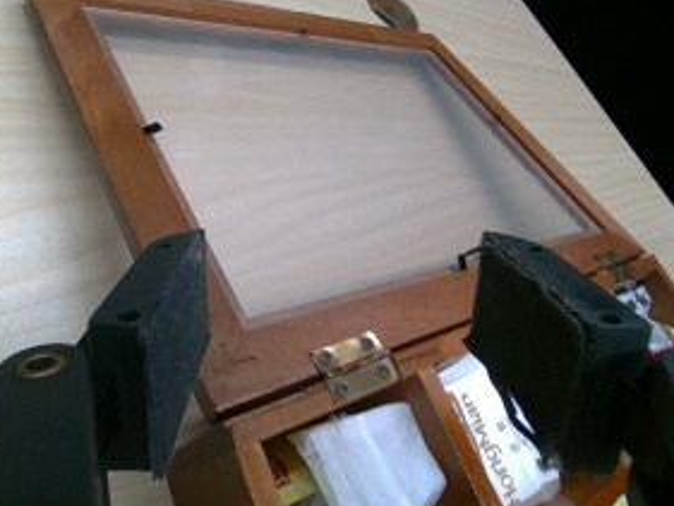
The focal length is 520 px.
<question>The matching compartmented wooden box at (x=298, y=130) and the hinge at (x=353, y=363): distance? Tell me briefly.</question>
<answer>About 14.8 centimeters.</answer>
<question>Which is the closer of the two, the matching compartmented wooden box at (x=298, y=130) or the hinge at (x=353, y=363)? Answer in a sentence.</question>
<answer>It looks like the hinge is nearer.</answer>
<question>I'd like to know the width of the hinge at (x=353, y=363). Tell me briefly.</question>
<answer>The hinge at (x=353, y=363): about 1.5 centimeters.</answer>
